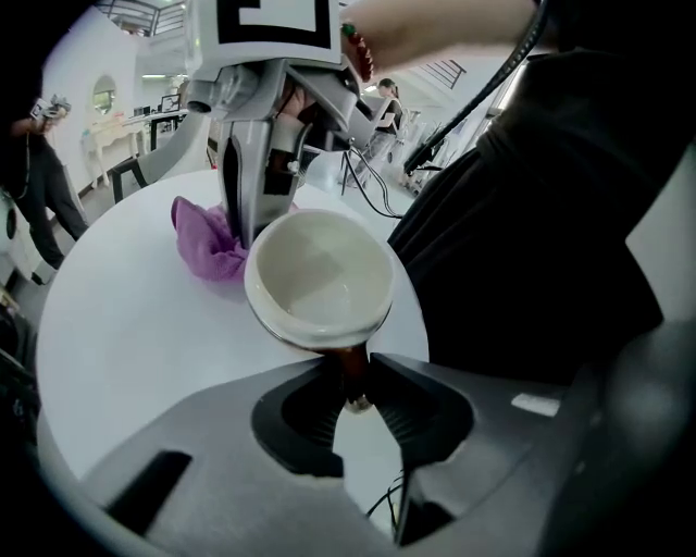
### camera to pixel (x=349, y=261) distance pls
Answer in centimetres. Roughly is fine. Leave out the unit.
14

